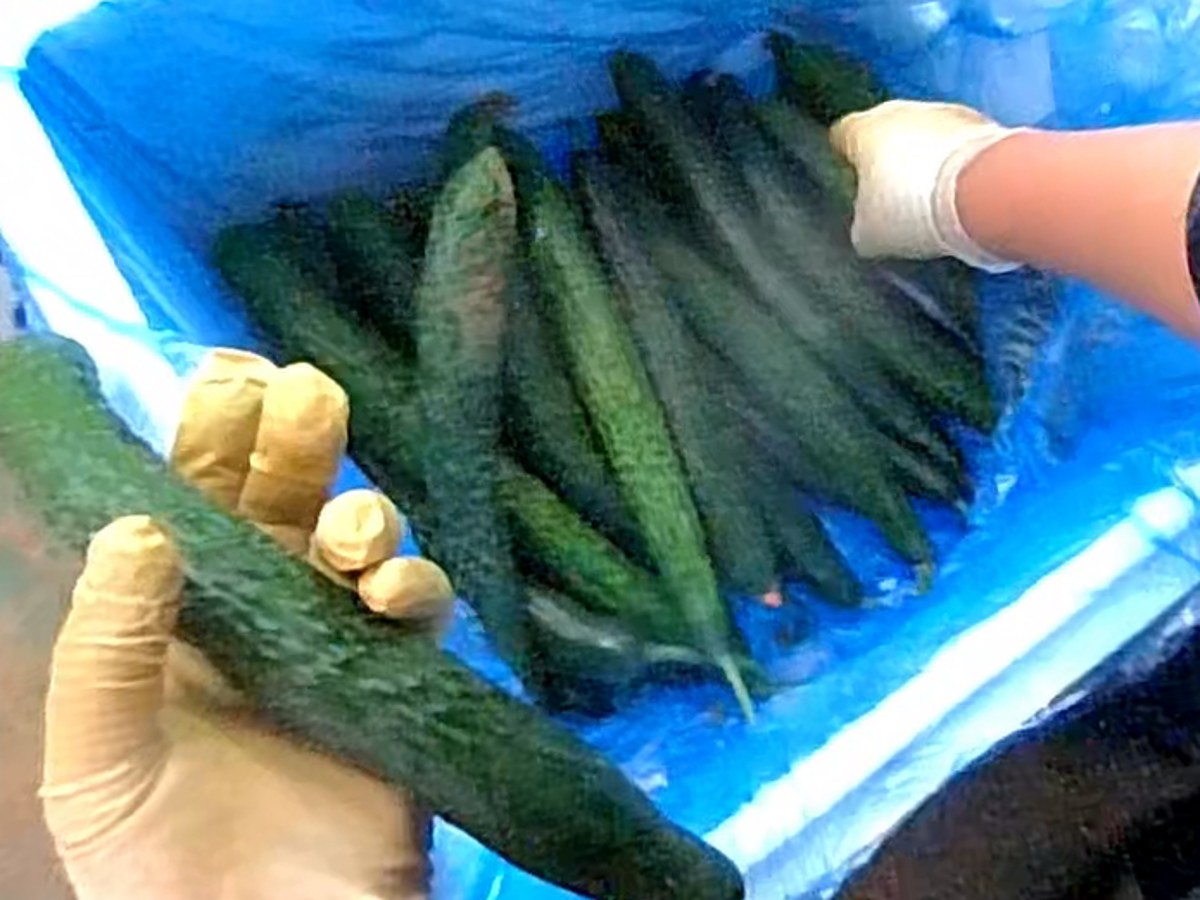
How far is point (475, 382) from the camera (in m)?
0.458
